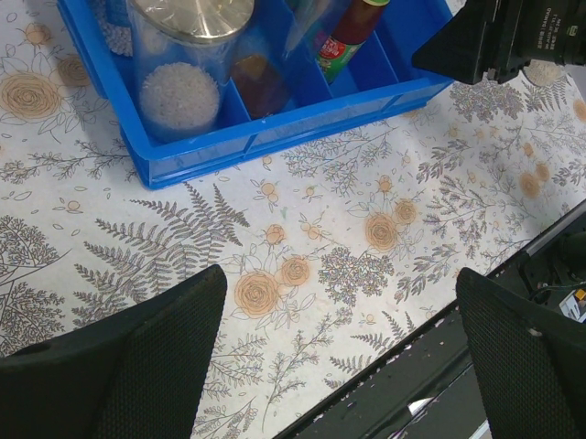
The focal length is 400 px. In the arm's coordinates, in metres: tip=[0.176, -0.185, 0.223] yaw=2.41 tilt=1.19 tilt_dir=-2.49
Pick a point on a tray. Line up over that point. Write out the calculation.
Tray: at (374, 91)
Where the gripper would land: (235, 306)
Gap right in the image ≈ 0.088 m
Gap up in the image ≈ 0.185 m
Image right, in the arm's axes = (cos(yaw), sin(yaw)) = (cos(2.41), sin(2.41)) = (-0.744, 0.668)
Image up, in the arm's axes = (-sin(yaw), cos(yaw)) = (-0.668, -0.744)
Move = gap right × image right + gap up × image up = 0.088 × (-0.744, 0.668) + 0.185 × (-0.668, -0.744) = (-0.189, -0.079) m
Goal = tip + move = (0.176, -0.185) + (-0.189, -0.079) = (-0.013, -0.264) m
Length of the move = √((-0.189)² + (-0.079)²) = 0.205 m
Lined up to begin with (within 0.02 m)? 0.205 ≥ 0.02, so no
